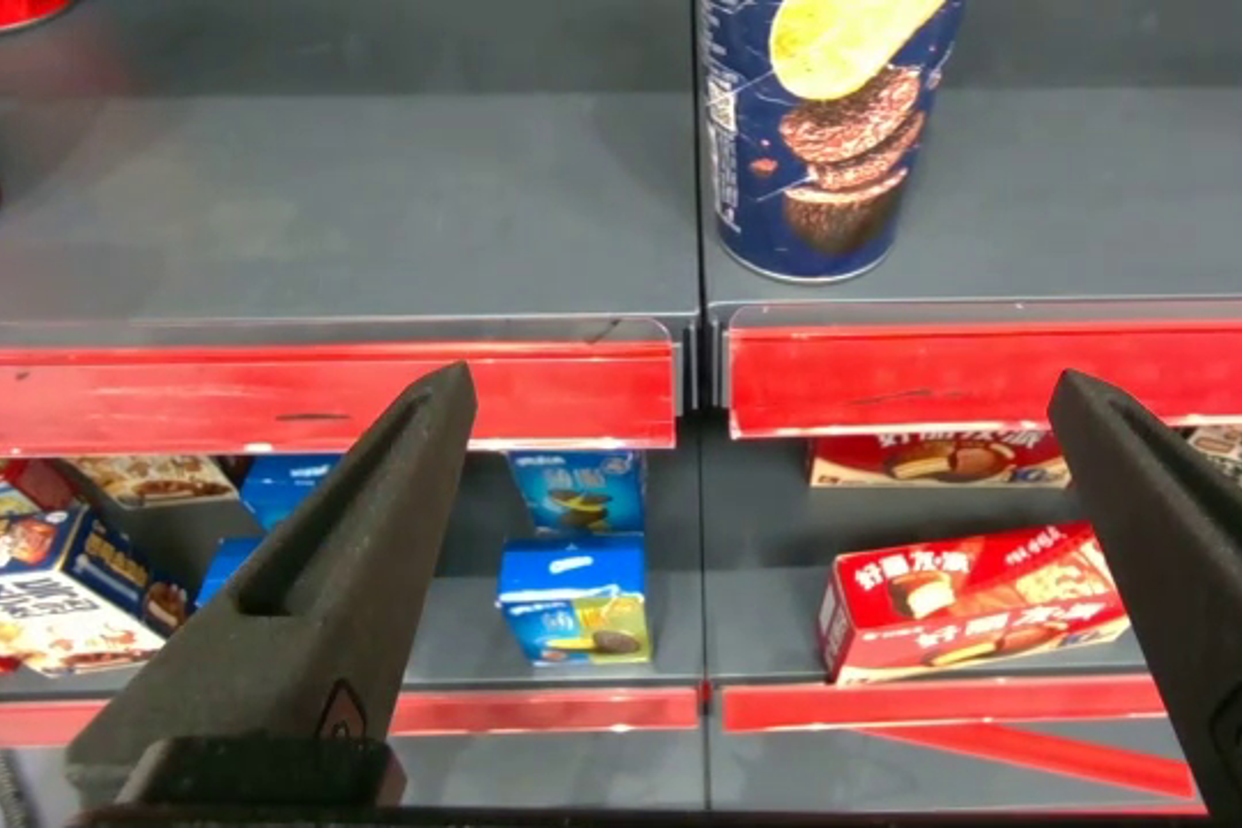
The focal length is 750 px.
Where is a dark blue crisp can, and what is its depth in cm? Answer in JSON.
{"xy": [822, 67], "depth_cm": 20.1}
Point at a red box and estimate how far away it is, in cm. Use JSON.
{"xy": [939, 606], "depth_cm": 47.3}
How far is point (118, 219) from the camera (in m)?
0.289
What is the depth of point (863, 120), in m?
0.213
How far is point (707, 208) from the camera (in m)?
0.284
